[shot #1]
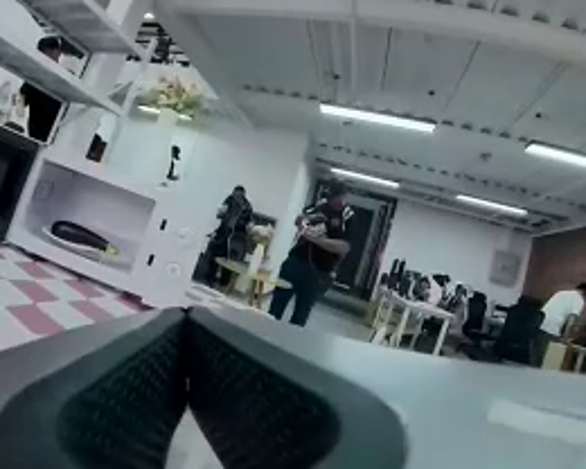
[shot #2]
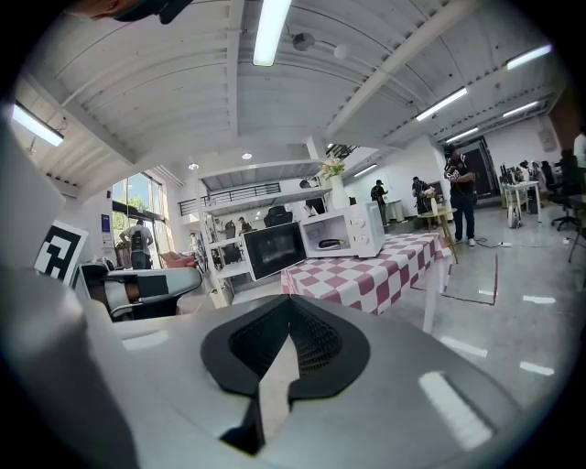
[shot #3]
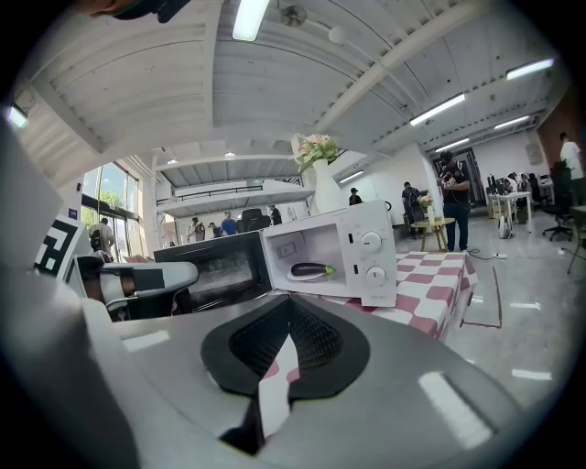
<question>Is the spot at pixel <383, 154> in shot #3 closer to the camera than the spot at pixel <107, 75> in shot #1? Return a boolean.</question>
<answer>false</answer>
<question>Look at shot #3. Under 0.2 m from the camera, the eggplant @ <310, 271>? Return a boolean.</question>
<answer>false</answer>
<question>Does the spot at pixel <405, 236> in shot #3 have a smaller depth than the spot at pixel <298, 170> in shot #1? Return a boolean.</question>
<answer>true</answer>
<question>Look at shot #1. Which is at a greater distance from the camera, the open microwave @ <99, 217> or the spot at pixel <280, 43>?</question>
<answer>the spot at pixel <280, 43></answer>
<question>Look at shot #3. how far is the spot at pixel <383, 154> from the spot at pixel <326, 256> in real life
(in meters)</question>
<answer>4.41 m</answer>
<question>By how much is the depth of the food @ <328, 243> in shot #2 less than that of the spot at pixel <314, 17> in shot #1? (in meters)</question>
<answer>1.56 m</answer>
